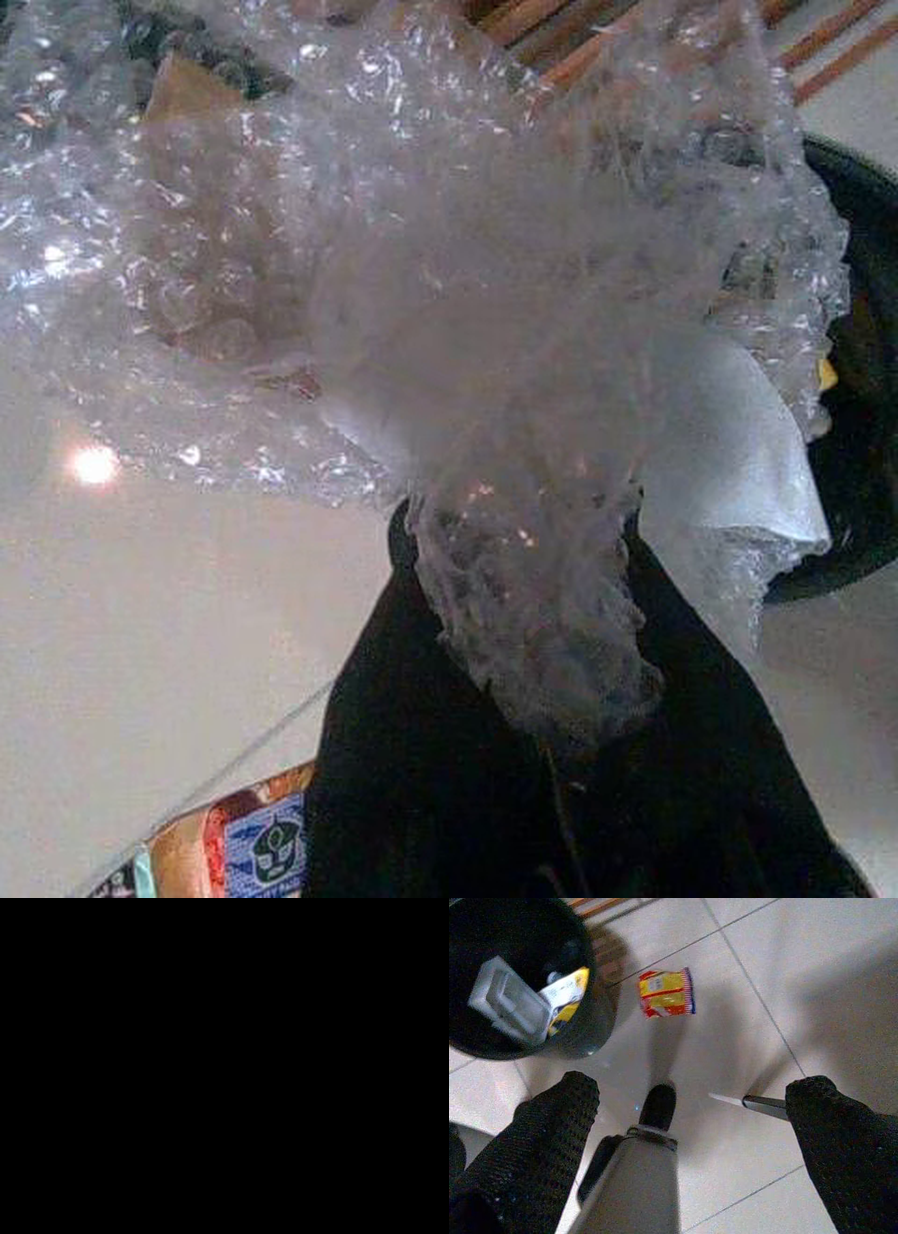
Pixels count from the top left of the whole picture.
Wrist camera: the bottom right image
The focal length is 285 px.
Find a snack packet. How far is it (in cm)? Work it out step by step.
Location: (664, 991)
Opposite edges: (640, 995), (692, 990)
Apparent size = sqrt((692 - 640)**2 + (995 - 990)**2) = 52 px
Actual size ~ 11.1 cm
Distance from the camera = focal length * actual size / apparent size = 285 * 11.1 / 52 = 60.8 cm
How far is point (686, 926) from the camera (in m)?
0.63
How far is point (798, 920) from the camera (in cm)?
63.2
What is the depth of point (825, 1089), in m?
0.09
